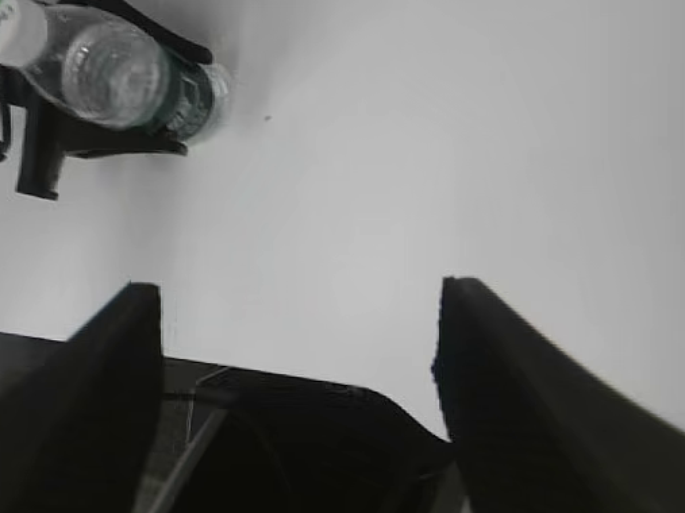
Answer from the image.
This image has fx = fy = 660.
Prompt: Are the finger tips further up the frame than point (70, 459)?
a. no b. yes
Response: b

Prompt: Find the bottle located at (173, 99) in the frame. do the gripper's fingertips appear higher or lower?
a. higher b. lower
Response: b

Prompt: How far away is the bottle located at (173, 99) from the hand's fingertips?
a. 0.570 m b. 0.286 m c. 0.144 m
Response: b

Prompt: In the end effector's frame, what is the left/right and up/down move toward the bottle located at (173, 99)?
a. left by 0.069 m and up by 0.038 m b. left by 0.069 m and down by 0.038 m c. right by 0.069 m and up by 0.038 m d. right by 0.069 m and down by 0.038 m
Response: b

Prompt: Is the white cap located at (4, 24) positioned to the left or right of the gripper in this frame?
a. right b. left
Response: b

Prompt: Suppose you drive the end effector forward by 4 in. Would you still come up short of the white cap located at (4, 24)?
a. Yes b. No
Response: a

